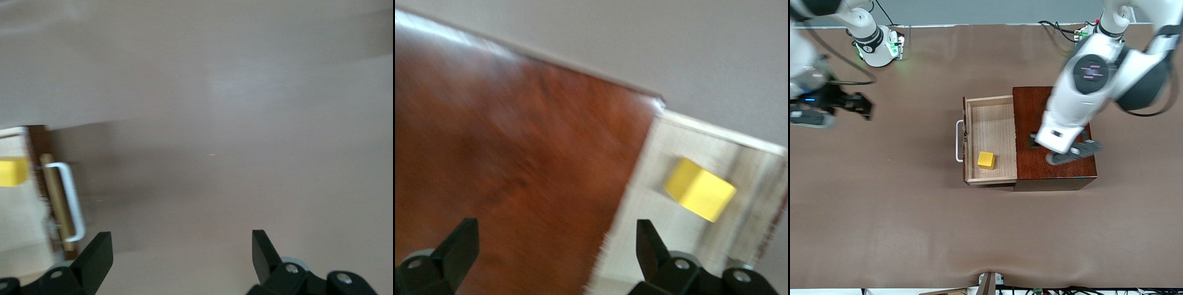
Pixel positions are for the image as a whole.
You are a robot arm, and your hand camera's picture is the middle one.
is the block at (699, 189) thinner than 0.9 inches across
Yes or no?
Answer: No.
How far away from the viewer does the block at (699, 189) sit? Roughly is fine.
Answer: 31 centimetres.
